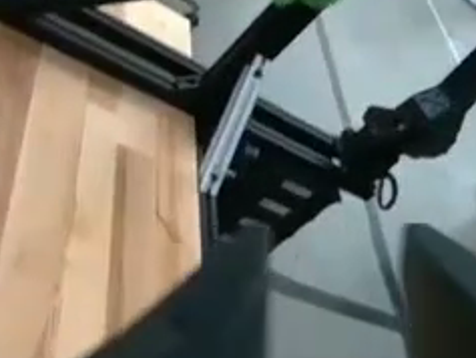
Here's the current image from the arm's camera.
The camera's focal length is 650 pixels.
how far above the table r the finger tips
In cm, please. 35.9cm
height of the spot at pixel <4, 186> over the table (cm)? 0.0cm
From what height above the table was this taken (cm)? 41.8cm
